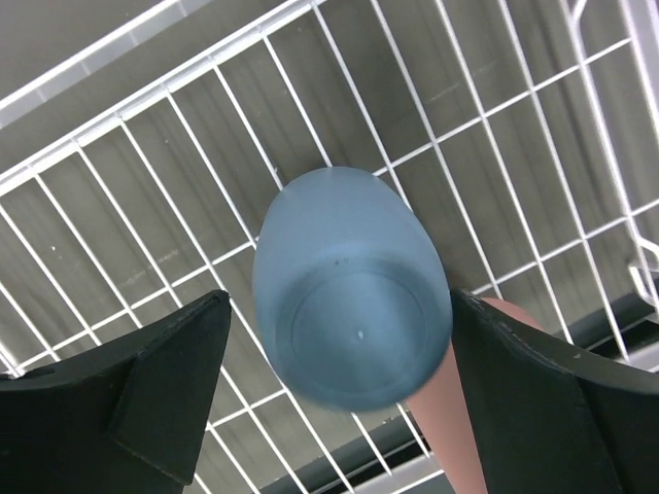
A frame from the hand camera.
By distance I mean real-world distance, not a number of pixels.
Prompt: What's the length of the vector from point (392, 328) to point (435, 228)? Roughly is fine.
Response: about 16 cm

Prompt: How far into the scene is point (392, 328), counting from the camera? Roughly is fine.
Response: about 11 cm

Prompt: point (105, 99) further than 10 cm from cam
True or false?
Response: true

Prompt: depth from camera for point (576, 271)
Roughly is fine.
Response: about 26 cm

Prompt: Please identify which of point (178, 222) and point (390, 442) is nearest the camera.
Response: point (178, 222)

